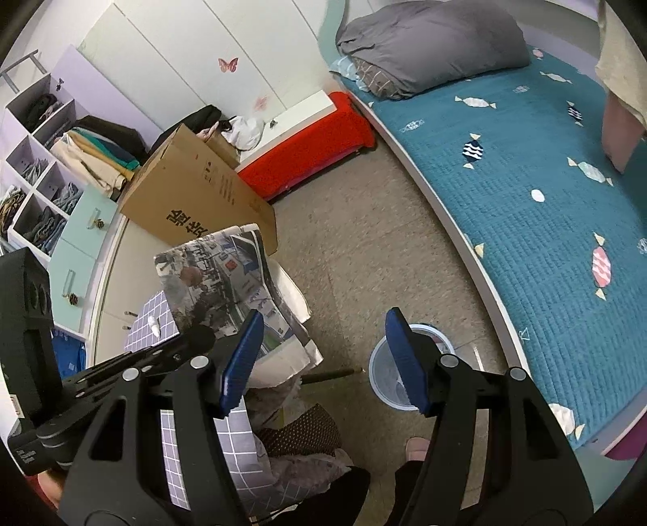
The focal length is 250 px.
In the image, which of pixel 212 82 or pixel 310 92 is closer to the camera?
pixel 212 82

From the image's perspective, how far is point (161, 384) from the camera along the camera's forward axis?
64mm

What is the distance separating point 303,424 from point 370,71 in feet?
4.112

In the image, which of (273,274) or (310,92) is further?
(310,92)

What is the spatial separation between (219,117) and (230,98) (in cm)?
15.4

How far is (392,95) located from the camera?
0.854m

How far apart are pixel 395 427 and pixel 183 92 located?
2034 mm

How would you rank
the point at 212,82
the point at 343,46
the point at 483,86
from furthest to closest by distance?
the point at 212,82, the point at 343,46, the point at 483,86

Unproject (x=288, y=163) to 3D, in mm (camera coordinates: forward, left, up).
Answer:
(1375, 215, 495)

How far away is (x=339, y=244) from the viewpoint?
1238mm

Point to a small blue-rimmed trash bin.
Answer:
(394, 378)

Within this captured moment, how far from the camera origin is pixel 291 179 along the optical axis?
146.8cm

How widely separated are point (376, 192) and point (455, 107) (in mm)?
634

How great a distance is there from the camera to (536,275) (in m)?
0.391

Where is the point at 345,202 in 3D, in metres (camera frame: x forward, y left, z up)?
(1.347, -0.111, 0.253)

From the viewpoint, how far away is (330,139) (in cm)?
130.6

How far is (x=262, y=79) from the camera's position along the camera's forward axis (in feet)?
4.056

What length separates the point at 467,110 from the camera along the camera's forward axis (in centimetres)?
69.4
